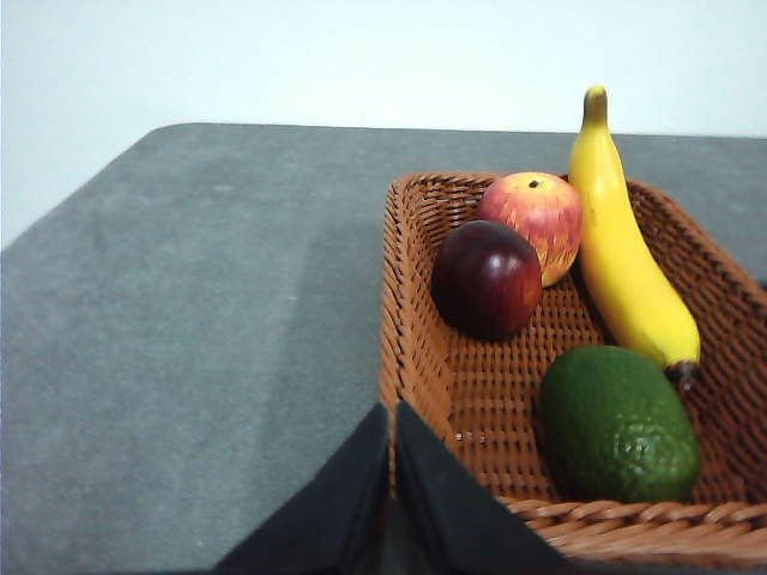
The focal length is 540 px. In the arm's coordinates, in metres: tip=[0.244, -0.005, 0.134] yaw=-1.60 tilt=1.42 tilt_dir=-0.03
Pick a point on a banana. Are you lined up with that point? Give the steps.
Banana: pixel (623, 252)
Spot straight below the gripper: below the picture
Error right in the picture ≈ 0.141 m
Error up in the picture ≈ 0.208 m
Picture right, in the arm's axes = (cos(yaw), sin(yaw)) = (cos(-1.60), sin(-1.60)) = (-0.029, -1.000)
Picture up, in the arm's axes = (-sin(yaw), cos(yaw)) = (1.000, -0.029)
Move = error right · picture right + error up · picture up = 0.141 · (-0.029, -1.000) + 0.208 · (1.000, -0.029) = (0.204, -0.147) m
Target = tip + move = (0.244, -0.005) + (0.204, -0.147) = (0.448, -0.152) m
Distance to move = √(0.204² + (-0.147)²) = 0.251 m
Lined up (within 0.02 m)? 0.251 ≥ 0.02, so no
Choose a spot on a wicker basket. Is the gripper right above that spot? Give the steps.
Wicker basket: pixel (409, 322)
Spot straight below the gripper: below the picture
Error right in the picture ≈ 0.008 m
Error up in the picture ≈ 0.118 m
Picture right, in the arm's axes = (cos(yaw), sin(yaw)) = (cos(-1.60), sin(-1.60)) = (-0.029, -1.000)
Picture up, in the arm's axes = (-sin(yaw), cos(yaw)) = (1.000, -0.029)
Move = error right · picture right + error up · picture up = 0.008 · (-0.029, -1.000) + 0.118 · (1.000, -0.029) = (0.118, -0.011) m
Target = tip + move = (0.244, -0.005) + (0.118, -0.011) = (0.362, -0.016) m
Distance to move = √(0.118² + (-0.011)²) = 0.119 m
Lined up (within 0.02 m)? 0.119 ≥ 0.02, so no
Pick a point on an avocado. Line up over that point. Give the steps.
Avocado: pixel (618, 427)
Spot straight below the gripper: below the picture
Error right in the picture ≈ 0.087 m
Error up in the picture ≈ 0.065 m
Picture right, in the arm's axes = (cos(yaw), sin(yaw)) = (cos(-1.60), sin(-1.60)) = (-0.029, -1.000)
Picture up, in the arm's axes = (-sin(yaw), cos(yaw)) = (1.000, -0.029)
Move = error right · picture right + error up · picture up = 0.087 · (-0.029, -1.000) + 0.065 · (1.000, -0.029) = (0.062, -0.089) m
Target = tip + move = (0.244, -0.005) + (0.062, -0.089) = (0.306, -0.094) m
Distance to move = √(0.062² + (-0.089)²) = 0.108 m
Lined up before the move (within 0.02 m)? 0.108 ≥ 0.02, so no
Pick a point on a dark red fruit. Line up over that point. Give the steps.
Dark red fruit: pixel (484, 277)
Spot straight below the gripper: below the picture
Error right in the picture ≈ 0.050 m
Error up in the picture ≈ 0.167 m
Picture right, in the arm's axes = (cos(yaw), sin(yaw)) = (cos(-1.60), sin(-1.60)) = (-0.029, -1.000)
Picture up, in the arm's axes = (-sin(yaw), cos(yaw)) = (1.000, -0.029)
Move = error right · picture right + error up · picture up = 0.050 · (-0.029, -1.000) + 0.167 · (1.000, -0.029) = (0.166, -0.055) m
Target = tip + move = (0.244, -0.005) + (0.166, -0.055) = (0.410, -0.060) m
Distance to move = √(0.166² + (-0.055)²) = 0.175 m
Lined up before the move (within 0.02 m)? 0.175 ≥ 0.02, so no
